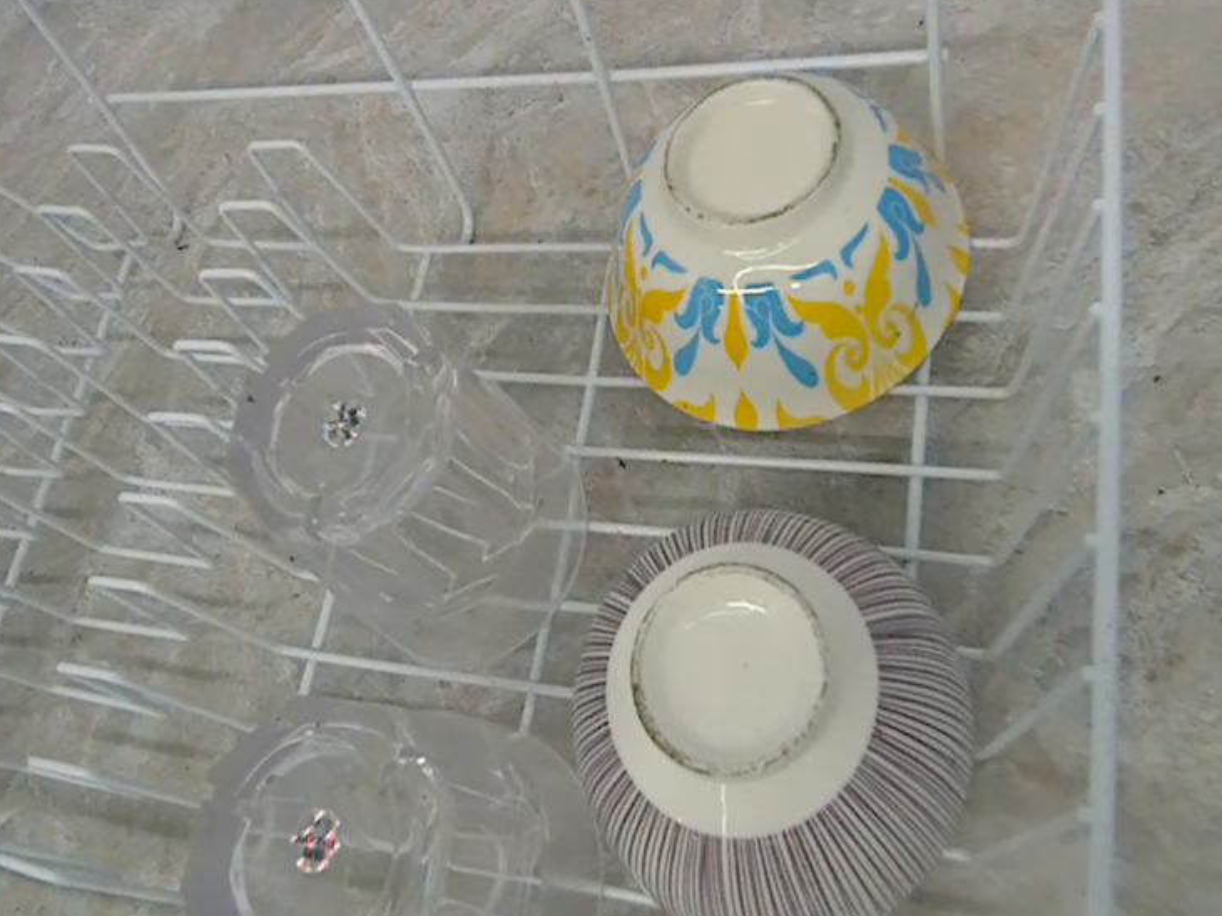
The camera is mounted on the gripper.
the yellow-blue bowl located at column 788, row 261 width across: 10.5 centimeters
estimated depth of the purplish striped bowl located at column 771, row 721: 26.5 centimeters
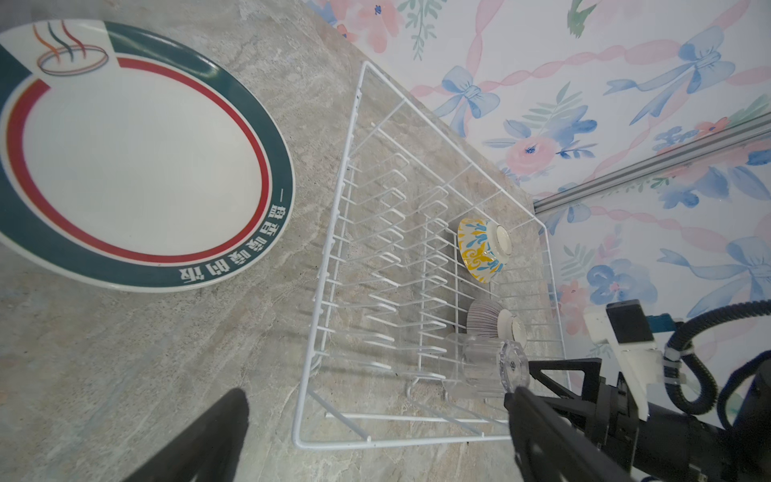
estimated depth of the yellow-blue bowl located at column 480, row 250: 46.2 centimeters
